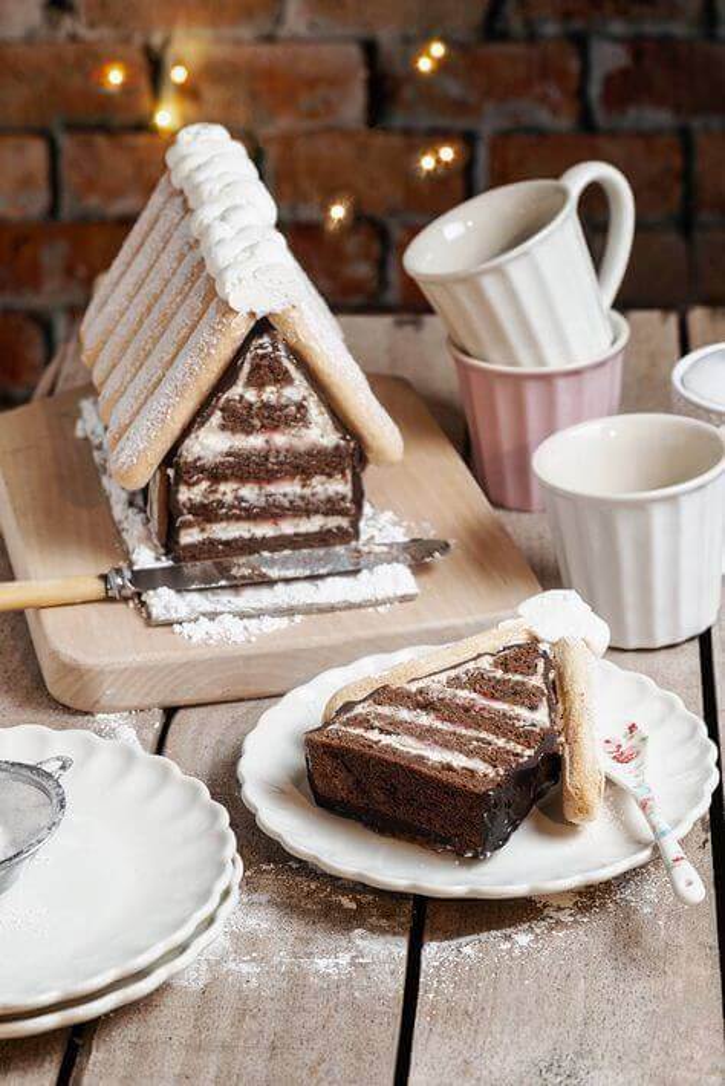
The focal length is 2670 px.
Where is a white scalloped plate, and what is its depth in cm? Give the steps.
Position in the image: (533, 838)
Edges: (248, 802), (711, 788)
Apparent span = sqrt((711 - 248)^2 + (802 - 788)^2) = 463 px
True span ≈ 19.8 cm
Depth = focal length * true span / apparent span = 2670 * 19.8 / 463 = 114.2 cm
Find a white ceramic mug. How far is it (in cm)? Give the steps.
Position in the image: (525, 269)
Edges: (433, 306), (632, 227)
Apparent span = sqrt((632 - 433)^2 + (306 - 227)^2) = 214 px
True span ≈ 11.6 cm
Depth = focal length * true span / apparent span = 2670 * 11.6 / 214 = 144.7 cm
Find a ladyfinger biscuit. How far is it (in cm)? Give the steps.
Position in the image: (430, 664)
Edges: (325, 707), (525, 626)
Apparent span = sqrt((525 - 325)^2 + (707 - 626)^2) = 216 px
True span ≈ 9.6 cm
Depth = focal length * true span / apparent span = 2670 * 9.6 / 216 = 118.7 cm
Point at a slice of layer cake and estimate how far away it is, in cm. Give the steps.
Position in the image: (462, 741)
Edges: (309, 780), (591, 707)
Apparent span = sqrt((591 - 309)^2 + (780 - 707)^2) = 291 px
True span ≈ 12.5 cm
Depth = focal length * true span / apparent span = 2670 * 12.5 / 291 = 114.7 cm
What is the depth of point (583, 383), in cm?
146.3
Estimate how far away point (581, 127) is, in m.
1.97
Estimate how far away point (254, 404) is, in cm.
134.2
